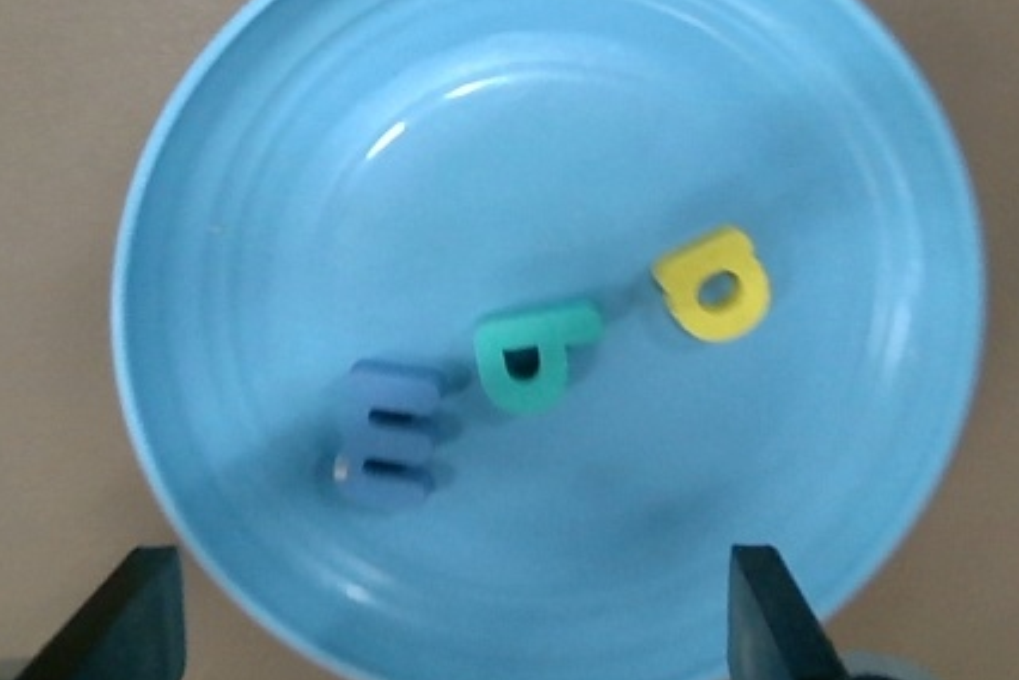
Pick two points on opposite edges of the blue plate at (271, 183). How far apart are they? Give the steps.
Actual span ≈ 19.5 cm
Edges: (178, 529), (916, 69)
Apparent span = √((916 − 178)² + (529 − 69)²) = 870 px
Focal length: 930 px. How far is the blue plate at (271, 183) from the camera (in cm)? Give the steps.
Distance from the camera = focal length × actual span ÷ apparent span = 930 × 19.5 ÷ 870 = 20.8 cm
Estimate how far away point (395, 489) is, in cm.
23.1
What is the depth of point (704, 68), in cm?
21.9
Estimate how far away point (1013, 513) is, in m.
0.254
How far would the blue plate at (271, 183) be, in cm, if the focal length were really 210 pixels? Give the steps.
Distance from the camera = focal length × actual span ÷ apparent span = 210 × 19.5 ÷ 870 = 4.7 cm
